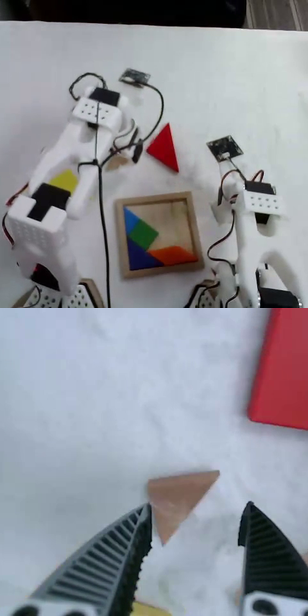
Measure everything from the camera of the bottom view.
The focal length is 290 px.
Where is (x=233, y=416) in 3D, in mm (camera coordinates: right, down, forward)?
(36, -21, 130)

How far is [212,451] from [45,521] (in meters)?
0.094

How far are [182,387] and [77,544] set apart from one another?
0.329 feet

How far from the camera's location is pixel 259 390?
4.68 inches

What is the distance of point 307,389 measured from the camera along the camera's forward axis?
0.117 meters

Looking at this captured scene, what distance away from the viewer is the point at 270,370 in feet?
0.379

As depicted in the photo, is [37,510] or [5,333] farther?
[37,510]

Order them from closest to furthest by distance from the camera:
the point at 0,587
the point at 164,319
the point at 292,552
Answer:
the point at 292,552 → the point at 164,319 → the point at 0,587

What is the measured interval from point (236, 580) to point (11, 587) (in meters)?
0.131

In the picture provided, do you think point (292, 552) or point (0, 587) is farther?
point (0, 587)

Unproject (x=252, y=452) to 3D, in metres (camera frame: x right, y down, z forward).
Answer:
(0.047, -0.004, 0.136)

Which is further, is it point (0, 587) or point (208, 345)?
point (0, 587)

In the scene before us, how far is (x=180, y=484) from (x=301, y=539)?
72 mm

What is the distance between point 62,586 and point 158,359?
0.092 metres

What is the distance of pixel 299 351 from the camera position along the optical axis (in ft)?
0.368

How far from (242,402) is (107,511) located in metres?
0.086

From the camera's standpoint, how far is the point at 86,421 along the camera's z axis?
135mm

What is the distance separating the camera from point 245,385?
0.125m

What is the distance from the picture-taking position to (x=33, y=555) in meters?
0.165

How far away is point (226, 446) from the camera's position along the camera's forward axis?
0.135m

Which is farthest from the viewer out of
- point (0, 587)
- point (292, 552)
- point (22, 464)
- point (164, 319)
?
point (0, 587)

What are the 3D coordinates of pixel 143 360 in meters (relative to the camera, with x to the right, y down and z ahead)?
(-0.004, -0.043, 0.124)

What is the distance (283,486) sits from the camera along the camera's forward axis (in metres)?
0.141
